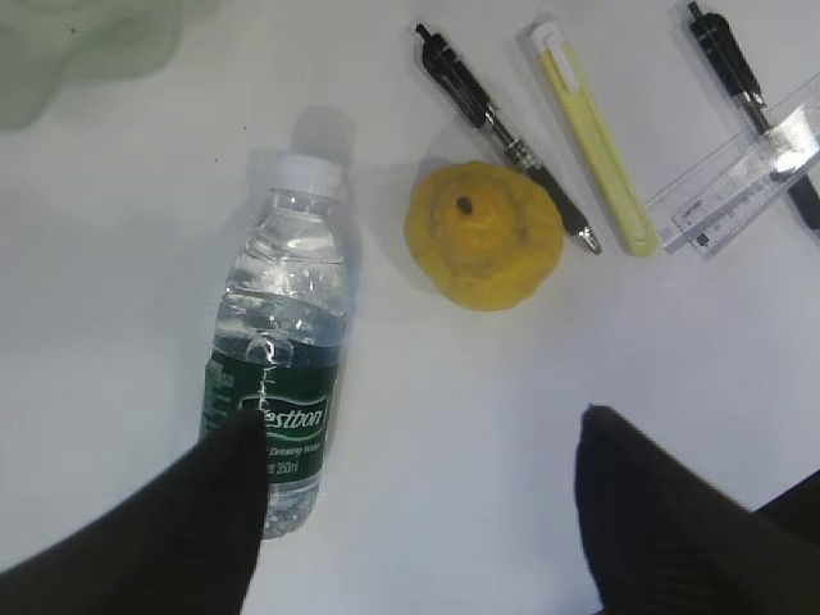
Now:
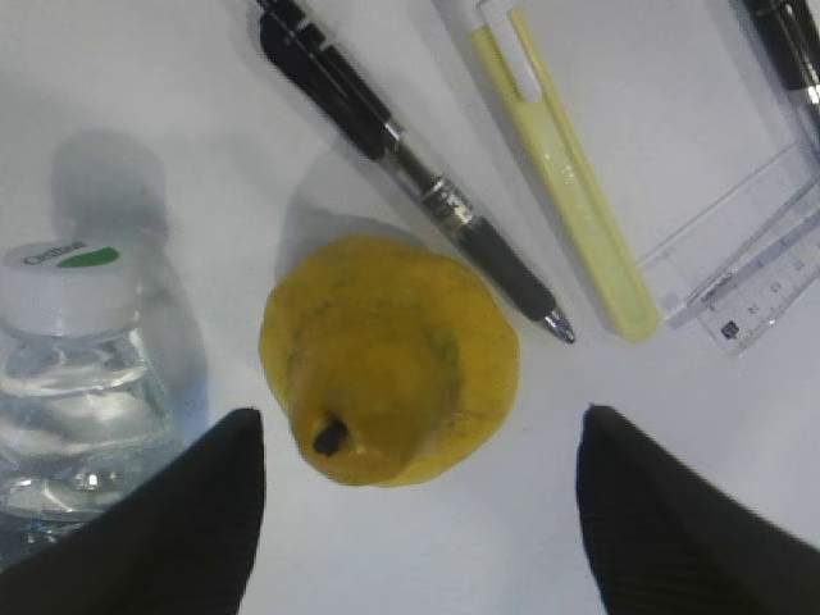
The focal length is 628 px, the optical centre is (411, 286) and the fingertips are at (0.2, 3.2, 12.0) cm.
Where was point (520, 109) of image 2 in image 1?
[567, 98]
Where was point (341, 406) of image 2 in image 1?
[469, 196]
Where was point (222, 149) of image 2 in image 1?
[389, 120]
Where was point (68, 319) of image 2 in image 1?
[315, 181]
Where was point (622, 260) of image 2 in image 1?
[631, 197]
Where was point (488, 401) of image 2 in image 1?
[545, 241]
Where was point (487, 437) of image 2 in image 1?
[544, 271]
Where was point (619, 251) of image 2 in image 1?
[630, 191]
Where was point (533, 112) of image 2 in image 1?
[575, 100]
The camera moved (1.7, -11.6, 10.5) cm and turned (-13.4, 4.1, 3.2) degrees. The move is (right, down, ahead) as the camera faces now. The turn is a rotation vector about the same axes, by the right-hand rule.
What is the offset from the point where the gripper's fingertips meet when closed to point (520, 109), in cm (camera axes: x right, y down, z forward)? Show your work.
In image 1: (567, 98)
Lens distortion: small
With the camera's turn undone = (567, 98) rotated by (13.4, -4.1, -3.2) degrees = (518, -81)
Shift in y = -81 - 109 = -190 px
Pixels from centre = -81 - 286 = -367 px
Depth = (focal length × move down - pixels from centre × move ahead) / shift = (628 × (-11.6) - (-367) × 10.5) / (-190) = (-7284.8 - (-3853.5)) / (-190) = -3431.3 / (-190) = 18.1 cm
Right of the camera = (x - centre x) × depth / focal length = (520 - 411) × 18.1 / 628 = 3.1 cm
Down from the camera = (y - centre y) × depth / focal length = (109 - 286) × 18.1 / 628 = -5.1 cm
Offset = (right, down, depth) - fingertips = (3.1, -5.1, 18.1) - (0.2, 3.2, 12.0) = (2.9, -8.3, 6.1) cm
Between the fingers? no
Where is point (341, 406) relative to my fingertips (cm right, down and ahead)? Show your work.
In image 1: (469, 196)
Lens distortion: small
With the camera's turn undone = (469, 196) rotated by (13.4, -4.1, -3.2) degrees = (416, 37)
Shift in y = 37 - 406 = -369 px
Pixels from centre = 37 - 286 = -249 px
Depth = (focal length × move down - pixels from centre × move ahead) / shift = (628 × (-11.6) - (-249) × 10.5) / (-369) = (-7284.8 - (-2614.5)) / (-369) = -4670.3 / (-369) = 12.7 cm
Right of the camera = (x - centre x) × depth / focal length = (341 - 411) × 12.7 / 628 = -1.4 cm
Down from the camera = (y - centre y) × depth / focal length = (406 - 286) × 12.7 / 628 = 2.4 cm
Offset = (right, down, depth) - fingertips = (-1.4, 2.4, 12.7) - (0.2, 3.2, 12.0) = (-1.6, -0.8, 0.7) cm
Between the fingers? maybe
